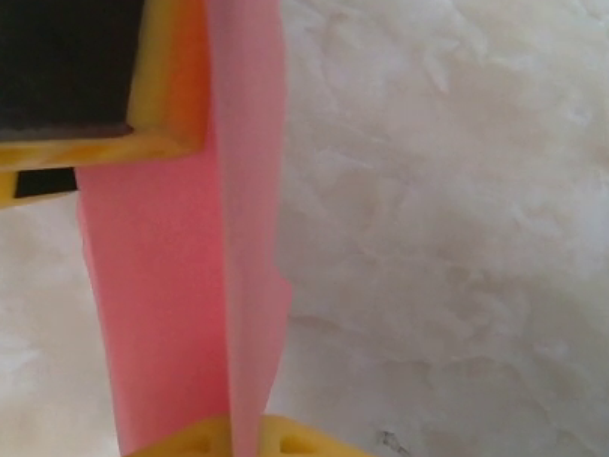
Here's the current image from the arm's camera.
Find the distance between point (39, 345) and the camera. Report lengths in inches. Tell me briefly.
Point (39, 345) has a depth from the camera of 7.7 inches.
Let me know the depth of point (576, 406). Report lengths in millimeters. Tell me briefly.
Relative to the camera, point (576, 406) sits at a depth of 232 millimeters.
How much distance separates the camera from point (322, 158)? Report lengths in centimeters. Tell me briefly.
Relative to the camera, point (322, 158) sits at a depth of 23.5 centimeters.
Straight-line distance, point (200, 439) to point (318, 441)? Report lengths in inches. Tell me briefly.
Point (318, 441) lies at a distance from point (200, 439) of about 0.6 inches.
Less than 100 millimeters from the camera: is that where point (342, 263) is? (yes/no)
No.
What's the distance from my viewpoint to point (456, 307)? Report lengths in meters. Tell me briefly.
In this image, the depth of point (456, 307) is roughly 0.231 meters.
